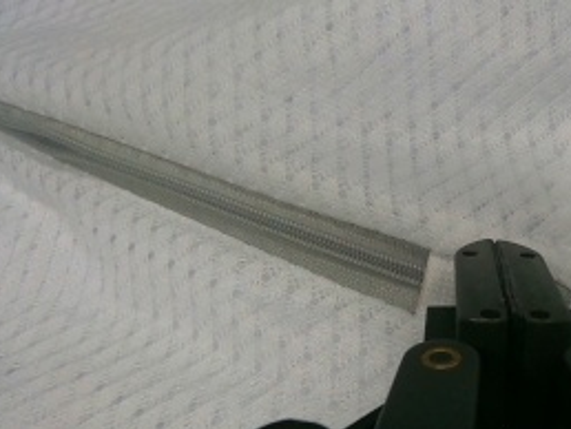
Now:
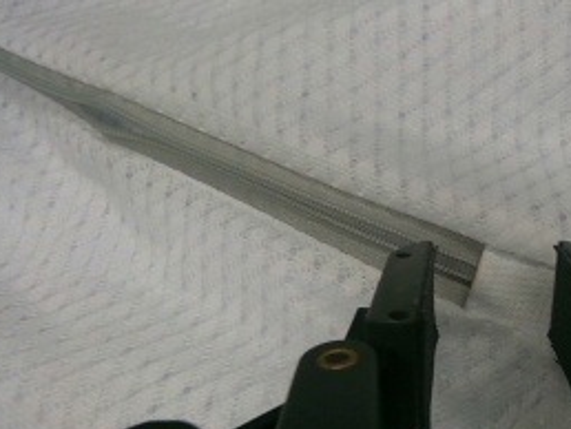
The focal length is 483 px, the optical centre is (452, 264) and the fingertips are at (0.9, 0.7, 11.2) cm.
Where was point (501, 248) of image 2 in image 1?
[444, 253]
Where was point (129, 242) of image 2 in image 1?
[81, 263]
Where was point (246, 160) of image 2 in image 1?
[188, 176]
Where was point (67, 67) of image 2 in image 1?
[2, 93]
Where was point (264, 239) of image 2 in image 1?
[211, 254]
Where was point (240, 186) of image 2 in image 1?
[185, 203]
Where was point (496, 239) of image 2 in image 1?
[439, 244]
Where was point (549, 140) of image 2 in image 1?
[493, 135]
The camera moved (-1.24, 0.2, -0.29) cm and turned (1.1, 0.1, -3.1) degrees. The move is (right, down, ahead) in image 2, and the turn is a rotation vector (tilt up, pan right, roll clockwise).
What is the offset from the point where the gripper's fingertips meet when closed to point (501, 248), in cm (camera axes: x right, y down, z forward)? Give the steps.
Match in image 1: (444, 253)
Lens distortion: small
Without the rotation = (444, 253) rotated by (-1.1, -0.1, 3.1) degrees = (444, 262)
Shift in x = 444 − 501 = -57 px
Pixels from centre = 444 − 452 = -8 px
Depth = (focal length × move right − pixels from centre × move ahead) ÷ shift = (483 × (-1.24) − (-8) × (-0.29)) ÷ (-57) = (-598.92 − 2.32) ÷ (-57) = -601.24 ÷ (-57) = 10.5 cm
Right of the camera = (x − centre x) × depth ÷ focal length = (501 − 452) × 10.5 ÷ 483 = 1.1 cm
Down from the camera = (y − centre y) × depth ÷ focal length = (248 − 264) × 10.5 ÷ 483 = -0.3 cm
Offset = (right, down, depth) − fingertips = (1.1, -0.3, 10.5) − (0.9, 0.7, 11.2) = (0.2, -1.0, -0.7) cm
Would the fingertips close on that exact spot? maybe
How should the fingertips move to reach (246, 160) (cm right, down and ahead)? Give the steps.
Match in image 1: (188, 176)
Lens distortion: small
Without the rotation = (188, 176) rotated by (-1.1, -0.1, 3.1) degrees = (193, 171)
Shift in x = 193 − 246 = -53 px
Pixels from centre = 193 − 452 = -259 px
Depth = (focal length × move right − pixels from centre × move ahead) ÷ shift = (483 × (-1.24) − (-259) × (-0.29)) ÷ (-53) = (-598.92 − 75.11) ÷ (-53) = -674.03 ÷ (-53) = 12.7 cm
Right of the camera = (x − centre x) × depth ÷ focal length = (246 − 452) × 12.7 ÷ 483 = -5.4 cm
Down from the camera = (y − centre y) × depth ÷ focal length = (160 − 264) × 12.7 ÷ 483 = -2.7 cm
Offset = (right, down, depth) − fingertips = (-5.4, -2.7, 12.7) − (0.9, 0.7, 11.2) = (-6.3, -3.4, 1.5) cm
Would the fingertips close on that exact spot? no
